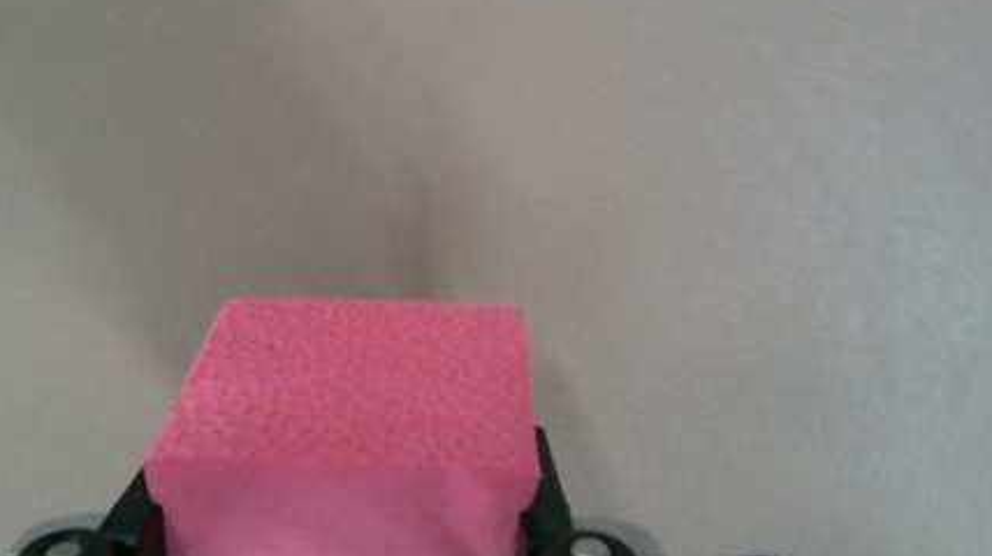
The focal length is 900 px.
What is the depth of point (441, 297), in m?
0.22
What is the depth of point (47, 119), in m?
0.23
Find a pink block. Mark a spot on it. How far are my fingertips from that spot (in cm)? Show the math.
Where the fingertips would meet: at (354, 504), depth ≈ 16.4 cm
Pink block: at (344, 457), depth ≈ 12.2 cm
Forward = object depth − fingertip depth = 12.2 − 16.4 = -4.2 cm
Right of the fingertips ≈ 0.1 cm
Down from the fingertips ≈ -2.3 cm
Distance = √(forward² + right² + down²) = √((-4.2)² + 0.1² + (-2.3)²) = 4.8 cm
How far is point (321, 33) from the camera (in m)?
0.22
